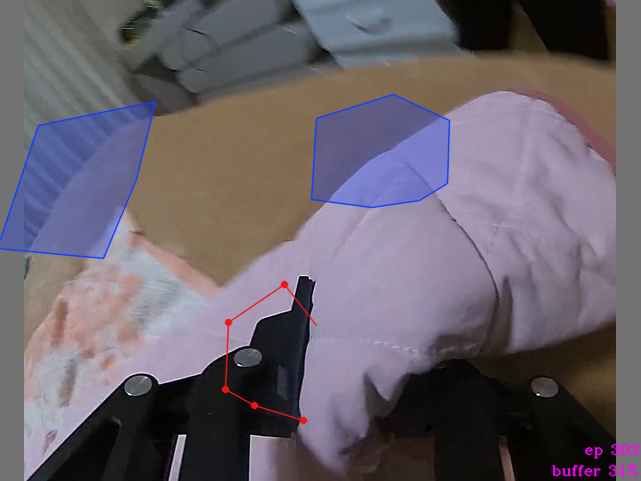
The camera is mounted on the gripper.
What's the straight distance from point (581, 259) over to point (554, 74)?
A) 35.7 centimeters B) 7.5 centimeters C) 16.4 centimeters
C) 16.4 centimeters
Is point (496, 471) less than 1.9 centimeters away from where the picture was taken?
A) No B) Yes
A) No
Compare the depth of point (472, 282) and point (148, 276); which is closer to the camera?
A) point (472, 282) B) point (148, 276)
A) point (472, 282)
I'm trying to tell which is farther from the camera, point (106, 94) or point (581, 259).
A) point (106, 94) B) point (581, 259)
A) point (106, 94)
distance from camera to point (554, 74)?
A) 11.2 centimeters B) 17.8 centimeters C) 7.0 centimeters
B) 17.8 centimeters
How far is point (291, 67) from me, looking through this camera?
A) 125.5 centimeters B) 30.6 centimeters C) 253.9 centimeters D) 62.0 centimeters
A) 125.5 centimeters
